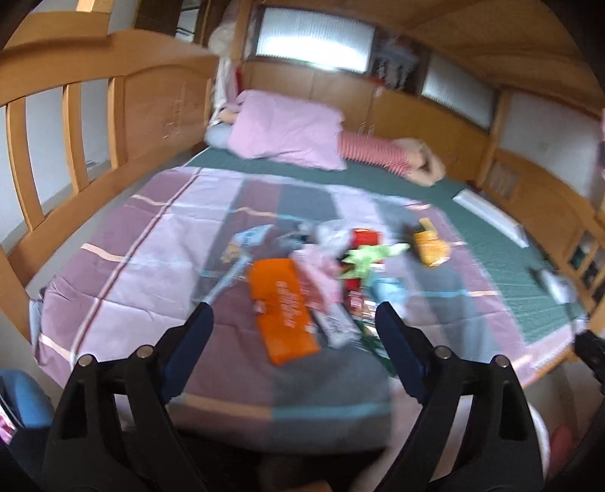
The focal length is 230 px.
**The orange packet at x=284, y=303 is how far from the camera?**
Close to 0.291 m.

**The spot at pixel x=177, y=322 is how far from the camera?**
Close to 0.273 m.

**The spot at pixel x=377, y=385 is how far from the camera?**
Close to 0.245 m.

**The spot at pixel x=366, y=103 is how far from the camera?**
Close to 1.229 m.

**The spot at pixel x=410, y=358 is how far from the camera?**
Close to 0.066 m.

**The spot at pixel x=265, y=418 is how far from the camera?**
Close to 0.202 m.

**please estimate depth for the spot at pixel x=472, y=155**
The camera is 1.329 m from the spot at pixel x=472, y=155.

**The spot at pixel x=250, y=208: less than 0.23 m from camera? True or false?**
false

